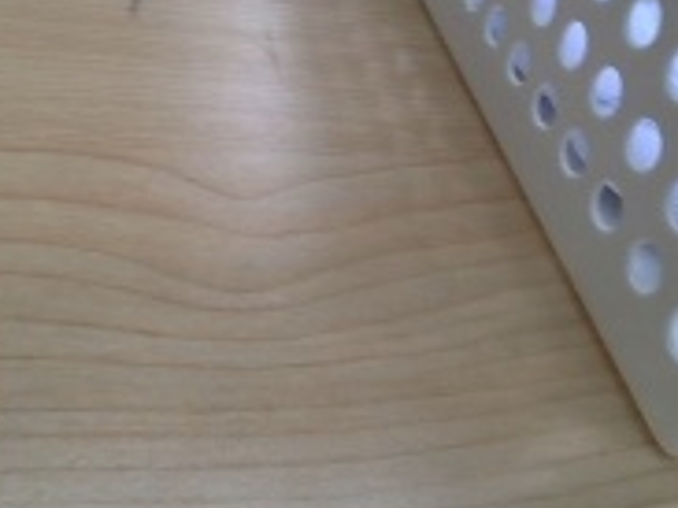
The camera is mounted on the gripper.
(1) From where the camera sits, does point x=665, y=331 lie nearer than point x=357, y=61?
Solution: Yes.
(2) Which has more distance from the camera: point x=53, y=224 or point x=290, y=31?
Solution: Point x=290, y=31, it's more distant.
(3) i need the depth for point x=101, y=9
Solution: The depth is 199 mm.
